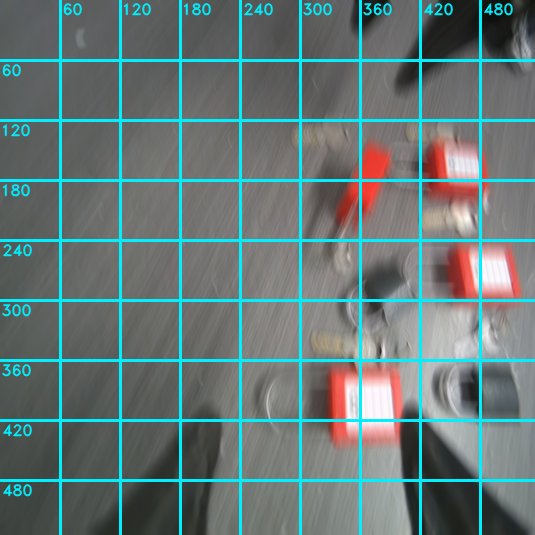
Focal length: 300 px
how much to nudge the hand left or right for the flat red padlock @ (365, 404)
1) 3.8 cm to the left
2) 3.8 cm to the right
2
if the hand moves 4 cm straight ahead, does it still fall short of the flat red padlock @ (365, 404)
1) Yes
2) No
1
